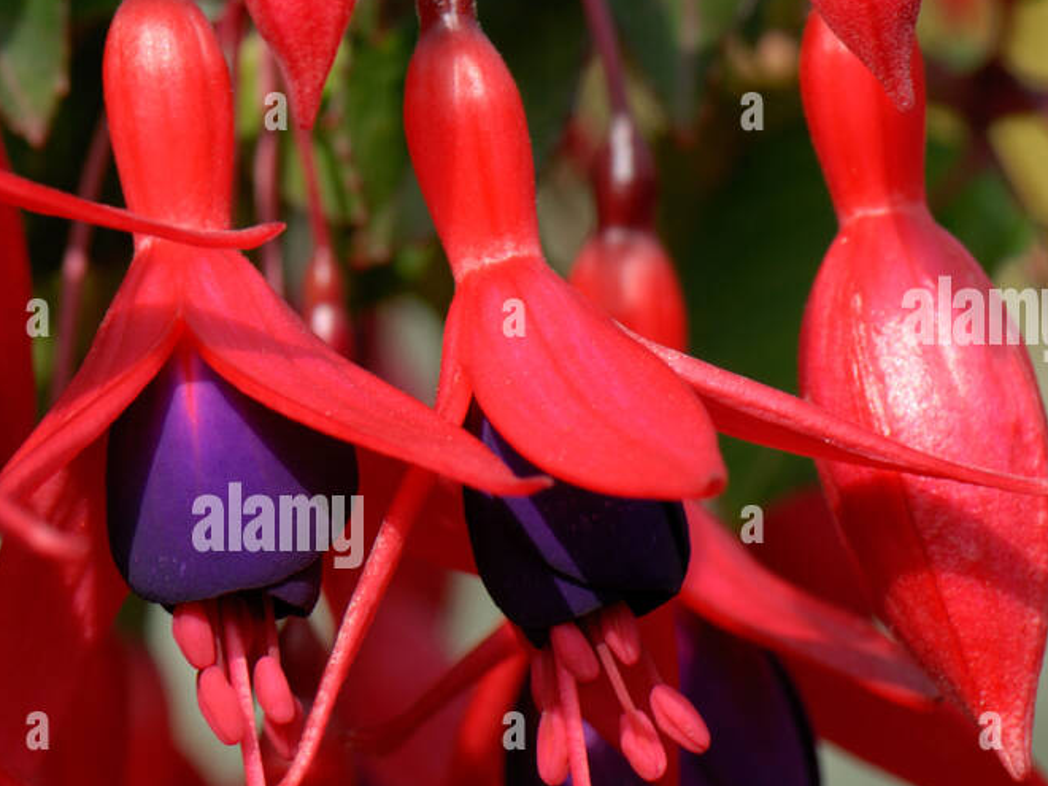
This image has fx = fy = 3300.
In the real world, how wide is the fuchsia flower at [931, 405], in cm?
It measures about 1.1 cm.
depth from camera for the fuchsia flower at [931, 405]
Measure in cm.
It's 16.0 cm away.
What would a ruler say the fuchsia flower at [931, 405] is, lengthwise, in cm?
3.9 cm end to end.
